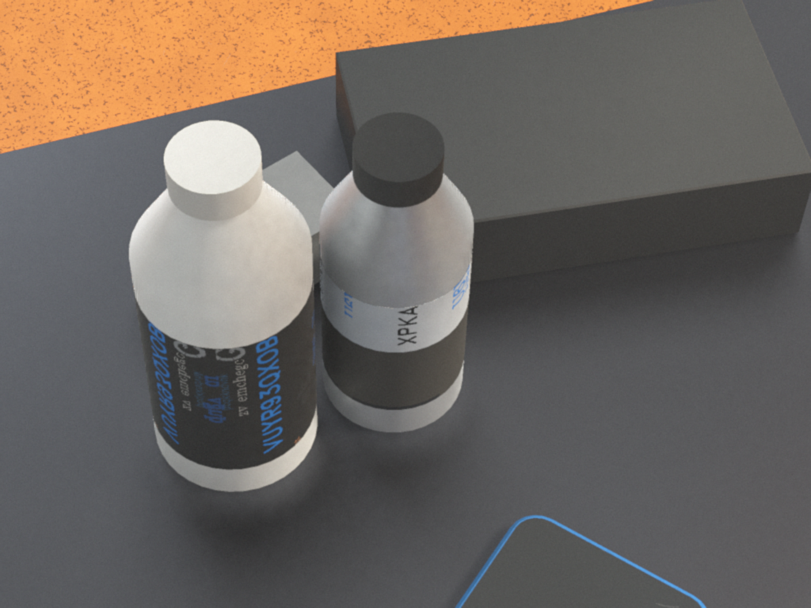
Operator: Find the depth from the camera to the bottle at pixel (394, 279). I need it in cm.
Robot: 65.4 cm.
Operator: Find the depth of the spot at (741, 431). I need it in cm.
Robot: 73.1 cm.
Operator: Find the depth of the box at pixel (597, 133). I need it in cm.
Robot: 76.6 cm.
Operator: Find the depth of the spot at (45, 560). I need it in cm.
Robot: 69.3 cm.
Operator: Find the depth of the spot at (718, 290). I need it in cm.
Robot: 77.0 cm.
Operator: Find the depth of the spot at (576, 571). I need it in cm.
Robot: 68.5 cm.
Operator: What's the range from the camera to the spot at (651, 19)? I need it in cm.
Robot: 80.4 cm.
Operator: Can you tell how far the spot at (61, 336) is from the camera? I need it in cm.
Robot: 75.1 cm.
